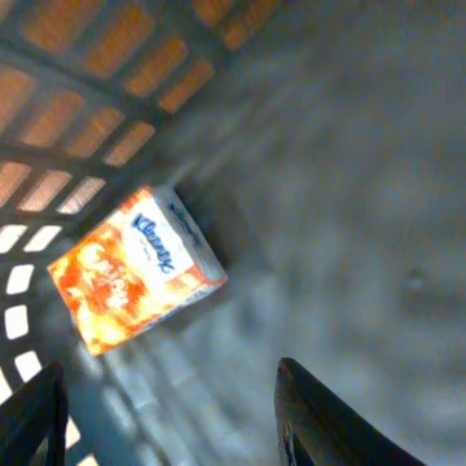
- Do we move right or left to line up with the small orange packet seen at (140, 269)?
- My answer: left.
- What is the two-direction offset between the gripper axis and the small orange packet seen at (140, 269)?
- Move 15 mm to the left and 25 mm down.
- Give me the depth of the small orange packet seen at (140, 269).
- Looks like 188 mm.
